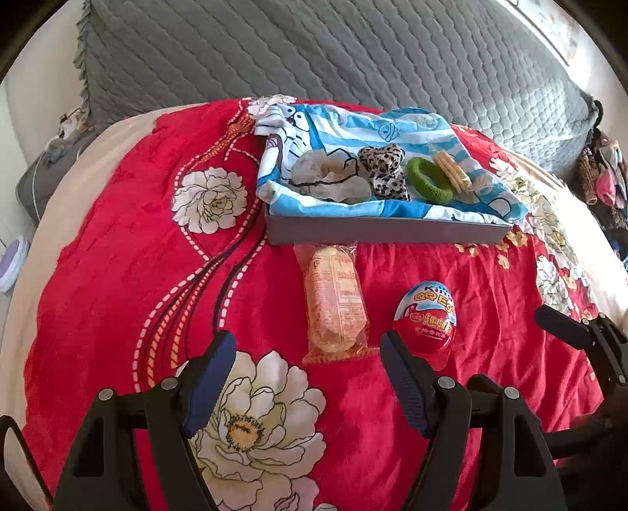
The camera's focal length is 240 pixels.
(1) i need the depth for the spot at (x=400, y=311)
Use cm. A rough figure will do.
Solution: 18 cm.
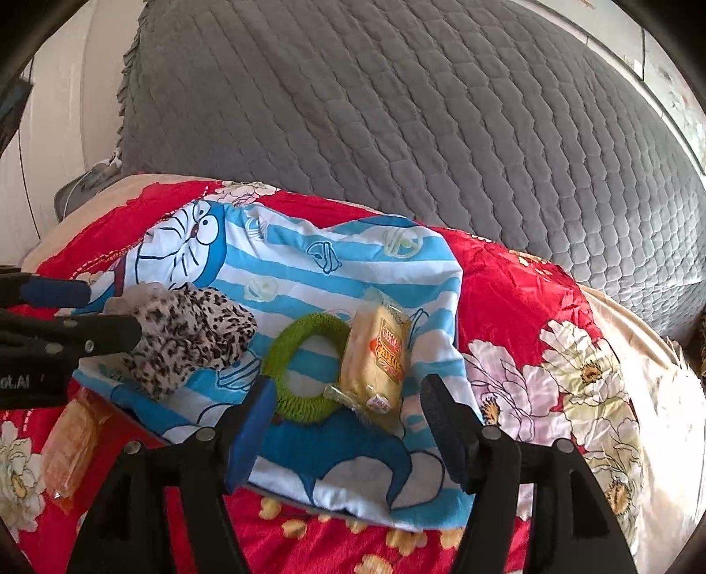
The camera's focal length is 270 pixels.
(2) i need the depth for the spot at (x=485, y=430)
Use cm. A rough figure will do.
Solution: 7 cm.
